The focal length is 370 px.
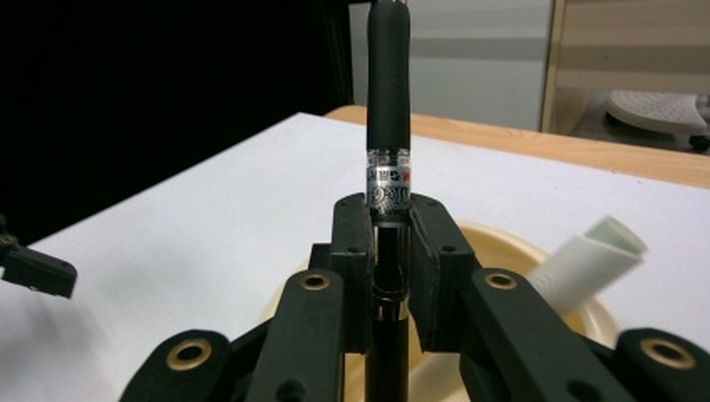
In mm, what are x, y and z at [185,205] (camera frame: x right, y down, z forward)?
(-175, 5, 376)

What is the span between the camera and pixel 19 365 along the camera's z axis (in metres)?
0.23

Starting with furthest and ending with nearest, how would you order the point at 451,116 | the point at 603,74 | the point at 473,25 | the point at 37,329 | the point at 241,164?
the point at 451,116
the point at 473,25
the point at 603,74
the point at 241,164
the point at 37,329

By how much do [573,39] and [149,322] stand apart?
1.37 meters

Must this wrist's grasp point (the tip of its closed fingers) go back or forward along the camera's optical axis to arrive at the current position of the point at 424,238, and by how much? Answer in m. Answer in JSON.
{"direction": "back", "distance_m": 0.030}

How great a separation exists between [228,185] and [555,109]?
130.7cm

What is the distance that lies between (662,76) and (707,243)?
1153 mm

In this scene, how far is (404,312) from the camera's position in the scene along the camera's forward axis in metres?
0.09

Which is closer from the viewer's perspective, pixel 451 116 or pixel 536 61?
pixel 536 61

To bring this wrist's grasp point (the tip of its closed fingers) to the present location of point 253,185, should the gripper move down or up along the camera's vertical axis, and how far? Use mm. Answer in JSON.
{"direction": "up", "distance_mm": 23}

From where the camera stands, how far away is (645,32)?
1.04m

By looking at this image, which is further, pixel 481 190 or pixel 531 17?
pixel 531 17

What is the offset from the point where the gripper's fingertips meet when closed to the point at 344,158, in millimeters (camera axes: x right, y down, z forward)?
(-20, -53, 289)

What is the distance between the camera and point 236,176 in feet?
1.34

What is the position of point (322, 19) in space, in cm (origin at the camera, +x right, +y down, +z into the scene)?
(-11.5, -65.6, 131.1)

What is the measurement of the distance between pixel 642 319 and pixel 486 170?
6.84 inches

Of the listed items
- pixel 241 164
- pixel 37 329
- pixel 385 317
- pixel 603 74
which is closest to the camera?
pixel 385 317

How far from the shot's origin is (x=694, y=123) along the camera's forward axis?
4.239ft

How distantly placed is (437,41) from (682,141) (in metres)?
1.00

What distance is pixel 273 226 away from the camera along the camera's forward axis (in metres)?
0.32

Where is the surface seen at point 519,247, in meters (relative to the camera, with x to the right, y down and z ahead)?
(0.105, 0.030, 0.231)

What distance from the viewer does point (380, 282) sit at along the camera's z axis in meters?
0.09

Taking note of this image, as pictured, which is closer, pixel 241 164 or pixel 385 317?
pixel 385 317

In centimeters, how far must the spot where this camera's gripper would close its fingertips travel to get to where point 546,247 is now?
17.9

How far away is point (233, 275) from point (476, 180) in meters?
0.22

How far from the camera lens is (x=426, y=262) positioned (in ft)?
0.26

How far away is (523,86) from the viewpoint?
4.262 feet
